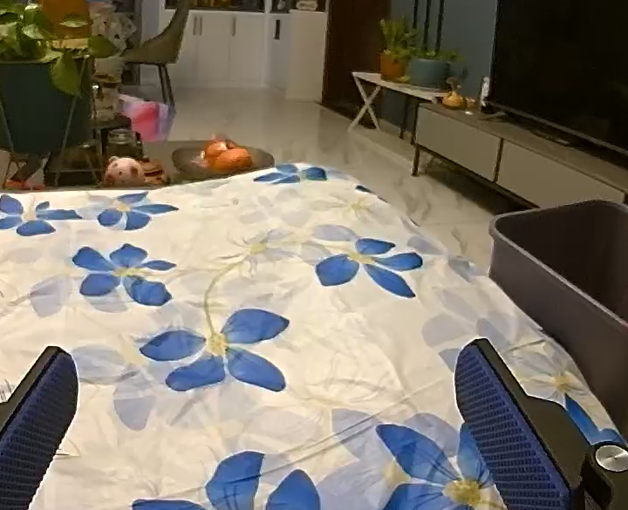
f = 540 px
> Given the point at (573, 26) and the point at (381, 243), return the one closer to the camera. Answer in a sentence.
Between the point at (573, 26) and the point at (381, 243), the one that comes first in depth is the point at (381, 243).
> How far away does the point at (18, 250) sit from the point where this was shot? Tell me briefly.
The point at (18, 250) is at a depth of 43.5cm.
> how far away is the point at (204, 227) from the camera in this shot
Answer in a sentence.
The z-distance from the camera to the point at (204, 227) is 52.6cm.
